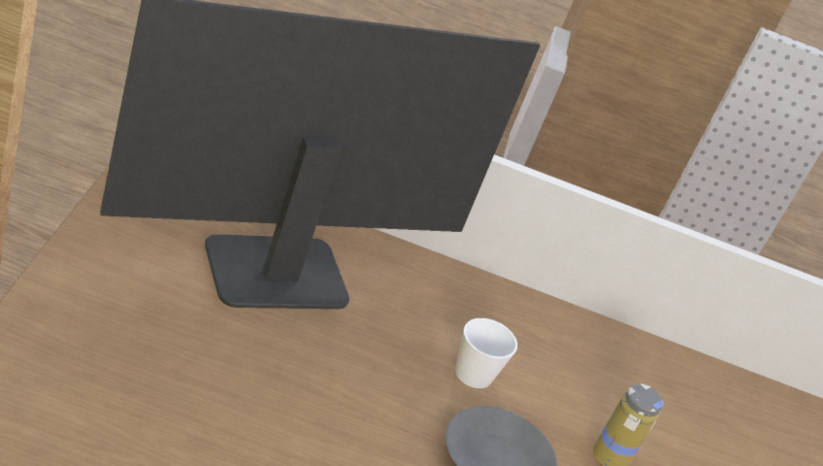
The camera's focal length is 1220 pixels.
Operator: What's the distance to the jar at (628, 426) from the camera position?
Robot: 1.8 metres
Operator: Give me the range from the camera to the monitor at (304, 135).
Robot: 1.8 metres
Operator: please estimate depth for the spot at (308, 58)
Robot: 1.7 metres
